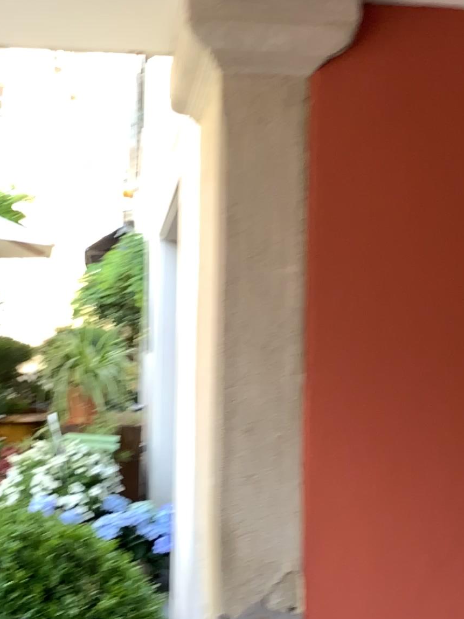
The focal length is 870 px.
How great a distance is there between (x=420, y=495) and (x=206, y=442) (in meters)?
0.46

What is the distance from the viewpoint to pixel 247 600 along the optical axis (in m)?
1.75

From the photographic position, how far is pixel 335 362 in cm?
180

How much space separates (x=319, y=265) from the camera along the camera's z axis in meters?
1.80

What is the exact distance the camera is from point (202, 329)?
1.79 m

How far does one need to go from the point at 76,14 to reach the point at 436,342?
102 cm

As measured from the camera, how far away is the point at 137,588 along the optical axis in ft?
7.12

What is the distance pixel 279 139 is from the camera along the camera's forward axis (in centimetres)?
181

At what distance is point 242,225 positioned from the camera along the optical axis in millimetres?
1785

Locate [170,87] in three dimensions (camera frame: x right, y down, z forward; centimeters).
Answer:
(-15, -54, 214)

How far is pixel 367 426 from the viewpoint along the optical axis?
1.80 meters

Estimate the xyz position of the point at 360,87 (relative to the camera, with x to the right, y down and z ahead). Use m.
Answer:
(0.26, -0.46, 1.82)

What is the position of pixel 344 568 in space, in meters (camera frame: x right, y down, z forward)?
(0.23, 0.53, 1.78)

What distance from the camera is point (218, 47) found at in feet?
5.76
